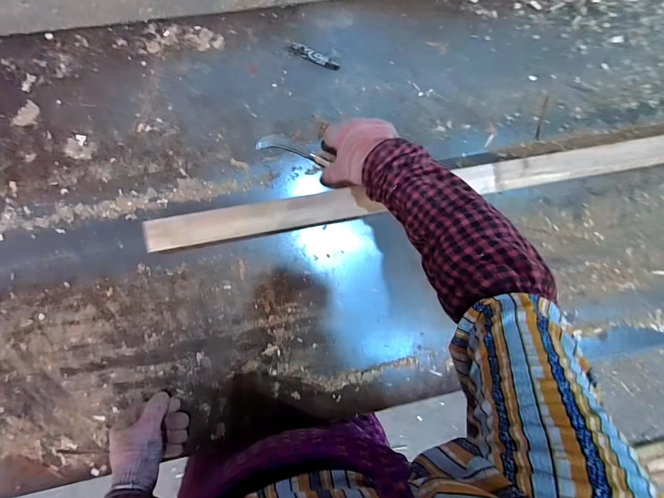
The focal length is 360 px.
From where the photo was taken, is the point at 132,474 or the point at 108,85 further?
the point at 108,85

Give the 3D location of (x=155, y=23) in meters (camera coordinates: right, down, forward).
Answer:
(-0.281, -0.359, 0.575)

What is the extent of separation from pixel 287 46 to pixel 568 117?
1.685 feet

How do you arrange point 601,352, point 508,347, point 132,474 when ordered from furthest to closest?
point 601,352
point 132,474
point 508,347

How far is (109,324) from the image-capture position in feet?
1.83

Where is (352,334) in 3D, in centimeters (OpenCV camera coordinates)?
(3.4, 14.1, 59.3)

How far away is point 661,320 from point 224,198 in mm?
788

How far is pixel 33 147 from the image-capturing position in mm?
552

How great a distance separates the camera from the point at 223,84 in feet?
1.91

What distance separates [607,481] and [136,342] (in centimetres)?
58.3

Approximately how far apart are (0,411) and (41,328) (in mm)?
133

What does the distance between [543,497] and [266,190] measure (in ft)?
1.66

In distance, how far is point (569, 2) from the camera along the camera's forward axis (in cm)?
66.1

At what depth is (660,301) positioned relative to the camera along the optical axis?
0.64 metres

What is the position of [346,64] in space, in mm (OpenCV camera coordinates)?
(24, -308, 601)

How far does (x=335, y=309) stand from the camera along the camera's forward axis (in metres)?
0.59

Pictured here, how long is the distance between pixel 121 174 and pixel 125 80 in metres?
0.15

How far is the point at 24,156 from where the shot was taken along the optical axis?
0.55m

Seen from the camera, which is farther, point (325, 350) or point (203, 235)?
point (325, 350)

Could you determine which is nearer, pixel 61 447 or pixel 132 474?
pixel 132 474

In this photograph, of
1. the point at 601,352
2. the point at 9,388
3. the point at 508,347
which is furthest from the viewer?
the point at 601,352

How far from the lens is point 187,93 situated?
1.886 feet

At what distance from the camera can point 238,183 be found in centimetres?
58.1
